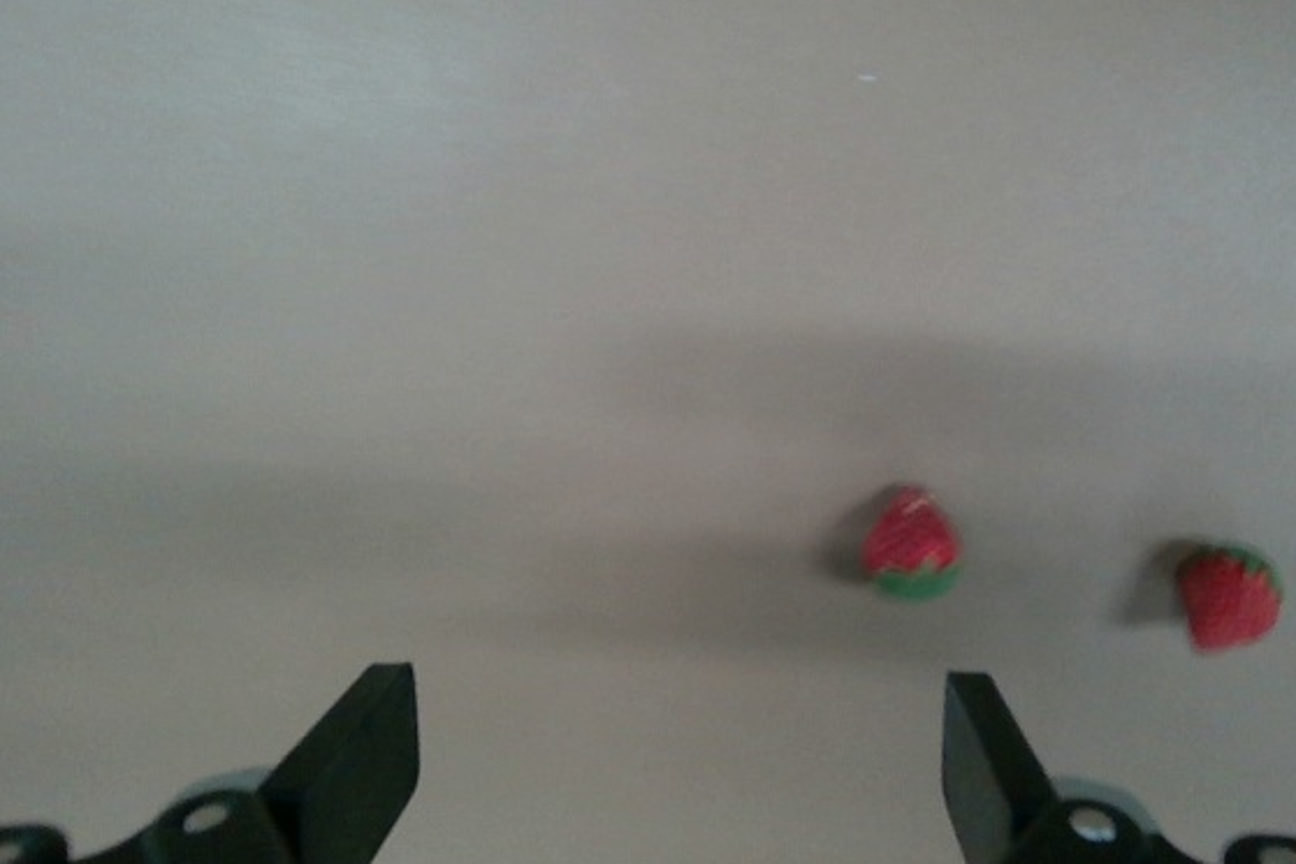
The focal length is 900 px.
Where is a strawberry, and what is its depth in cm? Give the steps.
Pixel: (1229, 582)
Edge pixels: (1219, 544), (1244, 643)
Size in pixels = √((1244 - 1219)² + (643 - 544)²) = 102 px
True size ≈ 3.3 cm
Depth = focal length · true size / size in pixels = 900 · 3.3 / 102 = 29.1 cm
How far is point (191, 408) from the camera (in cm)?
29.3
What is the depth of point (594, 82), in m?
0.283
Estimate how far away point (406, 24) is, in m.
0.278
